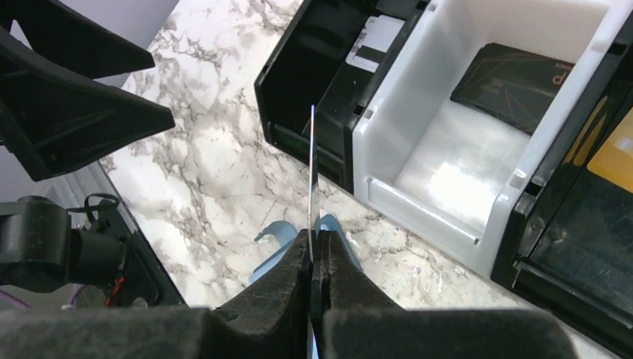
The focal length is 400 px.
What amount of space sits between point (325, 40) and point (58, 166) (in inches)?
9.75

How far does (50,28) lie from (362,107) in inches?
9.00

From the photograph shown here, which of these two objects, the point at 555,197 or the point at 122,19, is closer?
the point at 555,197

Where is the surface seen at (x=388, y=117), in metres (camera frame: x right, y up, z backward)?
(0.053, 0.045, -0.294)

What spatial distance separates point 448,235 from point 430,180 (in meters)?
0.07

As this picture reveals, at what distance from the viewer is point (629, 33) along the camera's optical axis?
21.0cm

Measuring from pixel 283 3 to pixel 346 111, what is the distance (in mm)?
194

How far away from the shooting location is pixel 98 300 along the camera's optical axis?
52.6cm

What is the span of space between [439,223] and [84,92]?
0.762 feet

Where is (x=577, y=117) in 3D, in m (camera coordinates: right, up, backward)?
(0.143, 0.034, -0.212)

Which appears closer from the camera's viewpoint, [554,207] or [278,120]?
[554,207]

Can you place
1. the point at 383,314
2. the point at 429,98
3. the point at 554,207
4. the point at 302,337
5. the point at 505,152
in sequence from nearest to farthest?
1. the point at 383,314
2. the point at 302,337
3. the point at 554,207
4. the point at 505,152
5. the point at 429,98

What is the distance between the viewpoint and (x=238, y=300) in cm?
8.4

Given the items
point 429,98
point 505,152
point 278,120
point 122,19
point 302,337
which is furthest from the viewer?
point 122,19

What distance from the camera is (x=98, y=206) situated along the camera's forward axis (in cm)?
55.1

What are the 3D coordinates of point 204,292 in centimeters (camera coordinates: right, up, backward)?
(-11.9, -12.0, -43.1)

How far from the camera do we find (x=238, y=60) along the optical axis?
0.51 meters

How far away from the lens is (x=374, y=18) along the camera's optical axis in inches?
15.99

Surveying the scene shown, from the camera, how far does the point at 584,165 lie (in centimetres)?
26.6

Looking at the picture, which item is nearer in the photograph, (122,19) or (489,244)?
(489,244)

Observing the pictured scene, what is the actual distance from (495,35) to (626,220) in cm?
16.8

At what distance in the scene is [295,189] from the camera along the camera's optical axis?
0.41 metres

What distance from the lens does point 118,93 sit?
247 mm
